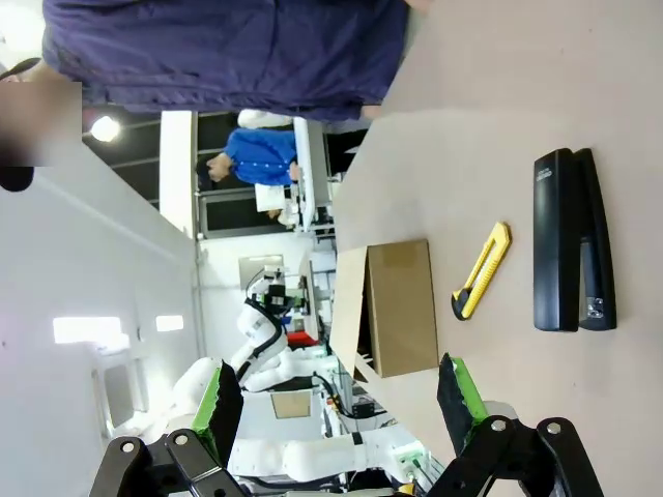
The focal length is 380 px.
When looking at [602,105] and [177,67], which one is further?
[177,67]

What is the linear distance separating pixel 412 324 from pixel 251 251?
6068 millimetres

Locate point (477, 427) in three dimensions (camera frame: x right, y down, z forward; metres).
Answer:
(0.041, 0.048, 0.094)

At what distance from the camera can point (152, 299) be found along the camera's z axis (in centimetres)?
392.8

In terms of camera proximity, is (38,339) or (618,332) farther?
(38,339)

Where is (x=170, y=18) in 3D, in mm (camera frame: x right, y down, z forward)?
(-240, -354, 443)

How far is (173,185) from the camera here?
6032 mm

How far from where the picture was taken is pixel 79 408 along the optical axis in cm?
207.2

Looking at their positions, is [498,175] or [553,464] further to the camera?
[498,175]

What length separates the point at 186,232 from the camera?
230.43 inches

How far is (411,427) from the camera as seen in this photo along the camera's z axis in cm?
63.5

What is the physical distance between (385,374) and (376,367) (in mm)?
26

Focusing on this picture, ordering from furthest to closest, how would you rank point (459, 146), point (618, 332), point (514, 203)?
point (459, 146)
point (514, 203)
point (618, 332)

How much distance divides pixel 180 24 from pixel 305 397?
3.15 meters

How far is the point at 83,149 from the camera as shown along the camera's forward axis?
2.52 m

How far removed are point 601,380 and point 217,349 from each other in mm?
6310

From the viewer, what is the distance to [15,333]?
1.58 metres

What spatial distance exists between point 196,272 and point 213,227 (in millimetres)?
859

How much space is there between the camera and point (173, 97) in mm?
597

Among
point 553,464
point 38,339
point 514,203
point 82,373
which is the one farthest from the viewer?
point 82,373

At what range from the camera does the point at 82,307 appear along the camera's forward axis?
2393mm

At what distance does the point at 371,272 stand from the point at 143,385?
11.740 ft

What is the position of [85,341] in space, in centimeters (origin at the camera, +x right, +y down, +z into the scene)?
(-185.3, 63.7, 235.7)
